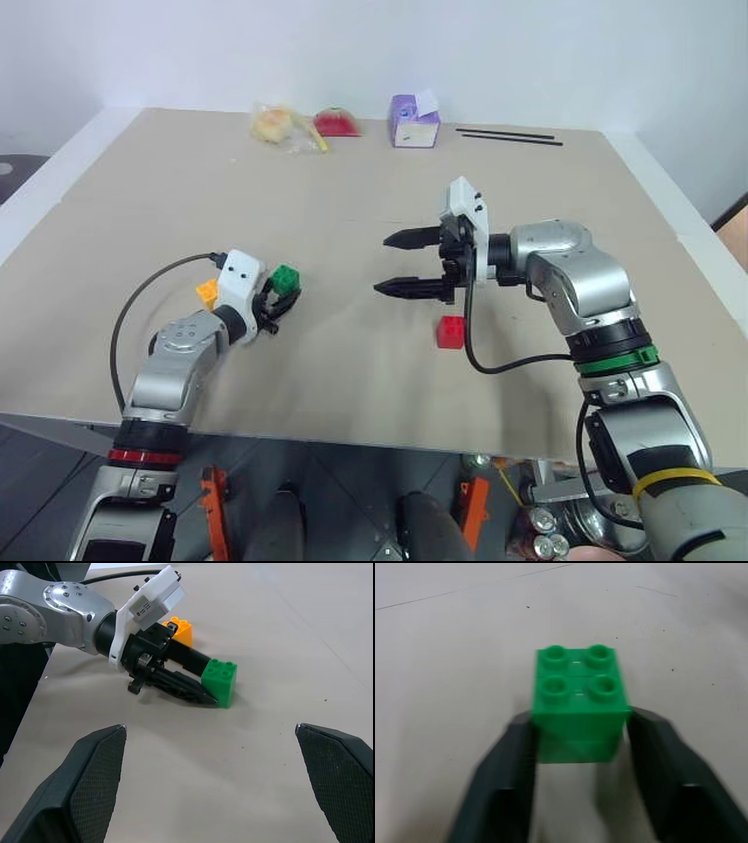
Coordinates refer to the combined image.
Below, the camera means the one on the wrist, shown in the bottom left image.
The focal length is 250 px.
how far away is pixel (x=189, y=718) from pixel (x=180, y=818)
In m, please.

About 0.100 m.

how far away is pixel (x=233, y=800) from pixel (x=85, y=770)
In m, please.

About 0.151 m.

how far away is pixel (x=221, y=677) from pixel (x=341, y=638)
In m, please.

About 0.223 m.

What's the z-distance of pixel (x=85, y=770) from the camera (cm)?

About 6.5 cm from the camera.

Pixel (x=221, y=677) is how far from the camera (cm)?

It's roughly 24.3 cm from the lens.

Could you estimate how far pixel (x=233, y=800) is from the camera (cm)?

About 18.9 cm from the camera.

